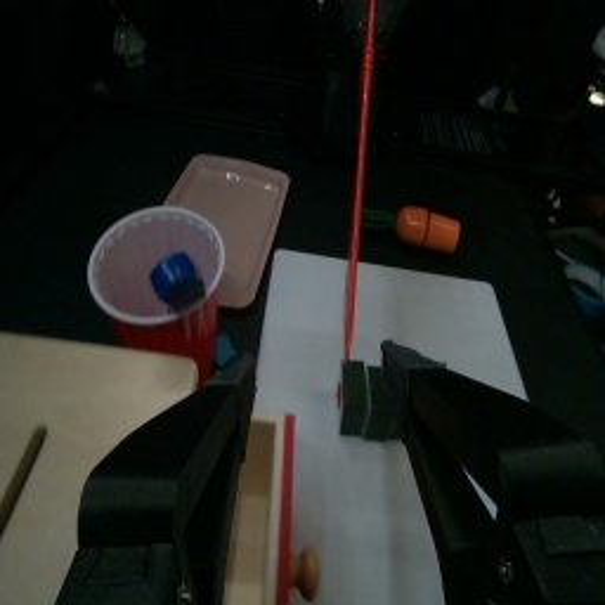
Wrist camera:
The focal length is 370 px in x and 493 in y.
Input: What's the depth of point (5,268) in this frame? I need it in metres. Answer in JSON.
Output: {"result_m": 0.412}
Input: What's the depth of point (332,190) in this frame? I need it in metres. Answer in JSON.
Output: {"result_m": 0.554}
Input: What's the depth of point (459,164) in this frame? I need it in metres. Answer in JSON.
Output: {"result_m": 0.638}
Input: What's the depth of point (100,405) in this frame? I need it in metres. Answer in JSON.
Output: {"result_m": 0.202}
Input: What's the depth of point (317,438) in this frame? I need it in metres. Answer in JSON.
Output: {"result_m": 0.326}
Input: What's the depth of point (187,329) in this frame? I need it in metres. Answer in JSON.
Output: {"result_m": 0.248}
